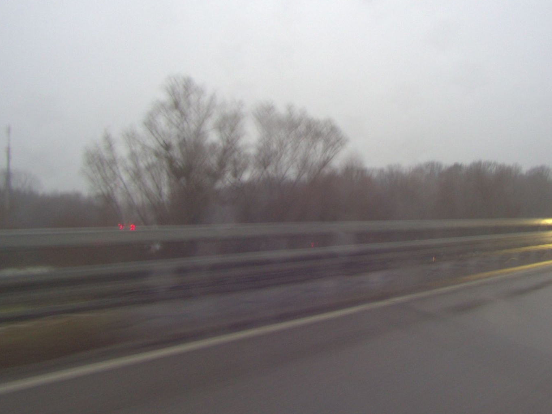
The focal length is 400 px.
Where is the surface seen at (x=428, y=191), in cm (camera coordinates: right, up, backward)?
(1355, 132, -3505)

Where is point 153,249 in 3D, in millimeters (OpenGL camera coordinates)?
(-1598, -536, -5371)

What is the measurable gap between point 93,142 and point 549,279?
49860 millimetres

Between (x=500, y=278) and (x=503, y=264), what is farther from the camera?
(x=503, y=264)

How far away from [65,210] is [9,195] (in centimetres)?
1570

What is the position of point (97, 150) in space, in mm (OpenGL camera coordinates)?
(-25194, 7711, -58085)

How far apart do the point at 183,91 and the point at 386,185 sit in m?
36.4

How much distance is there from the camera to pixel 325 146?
39.9 meters

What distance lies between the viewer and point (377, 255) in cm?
742

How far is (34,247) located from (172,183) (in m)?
38.5

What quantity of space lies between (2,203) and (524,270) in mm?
31376

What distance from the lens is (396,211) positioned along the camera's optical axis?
118 ft

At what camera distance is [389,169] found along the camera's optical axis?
121ft

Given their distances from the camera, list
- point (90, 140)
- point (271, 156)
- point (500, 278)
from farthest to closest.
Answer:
point (90, 140) → point (271, 156) → point (500, 278)

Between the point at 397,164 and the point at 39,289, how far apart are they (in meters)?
43.0

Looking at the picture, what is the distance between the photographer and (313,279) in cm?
2723

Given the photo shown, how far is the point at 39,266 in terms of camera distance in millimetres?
4668

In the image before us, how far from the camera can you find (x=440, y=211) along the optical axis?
29483mm

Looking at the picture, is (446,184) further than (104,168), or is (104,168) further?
(104,168)

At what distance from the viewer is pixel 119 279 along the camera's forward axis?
3878cm

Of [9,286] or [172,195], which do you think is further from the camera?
[9,286]

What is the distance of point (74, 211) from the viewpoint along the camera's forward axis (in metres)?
44.5

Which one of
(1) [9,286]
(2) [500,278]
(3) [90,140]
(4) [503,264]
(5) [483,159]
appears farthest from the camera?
(1) [9,286]
